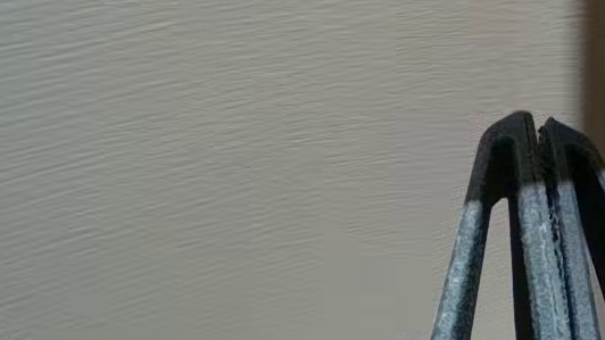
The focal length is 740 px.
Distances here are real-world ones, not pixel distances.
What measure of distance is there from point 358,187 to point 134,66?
5.8cm

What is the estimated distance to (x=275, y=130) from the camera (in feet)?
0.55

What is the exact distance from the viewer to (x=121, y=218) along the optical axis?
17.1 cm

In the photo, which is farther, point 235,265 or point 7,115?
point 235,265

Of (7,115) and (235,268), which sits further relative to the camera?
(235,268)

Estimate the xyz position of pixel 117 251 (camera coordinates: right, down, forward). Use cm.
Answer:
(-3.9, 1.8, 17.4)

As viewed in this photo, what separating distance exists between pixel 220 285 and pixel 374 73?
6.3 cm

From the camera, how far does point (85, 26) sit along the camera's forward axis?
0.15 m

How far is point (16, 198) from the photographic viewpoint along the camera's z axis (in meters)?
0.16

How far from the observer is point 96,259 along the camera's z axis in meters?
0.17

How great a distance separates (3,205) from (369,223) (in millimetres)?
78

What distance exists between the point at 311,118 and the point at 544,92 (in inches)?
2.38

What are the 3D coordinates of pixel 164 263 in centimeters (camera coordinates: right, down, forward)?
(-3.0, 2.1, 17.8)

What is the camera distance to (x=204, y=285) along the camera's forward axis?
7.24 inches

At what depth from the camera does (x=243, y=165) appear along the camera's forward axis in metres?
0.17

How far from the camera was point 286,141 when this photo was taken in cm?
17.1

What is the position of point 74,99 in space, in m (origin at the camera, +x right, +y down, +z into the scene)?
(-0.043, -0.014, 0.156)

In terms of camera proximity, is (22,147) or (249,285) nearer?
(22,147)

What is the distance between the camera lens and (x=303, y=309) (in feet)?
0.64

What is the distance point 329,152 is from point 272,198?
0.02m

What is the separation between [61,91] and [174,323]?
63 mm
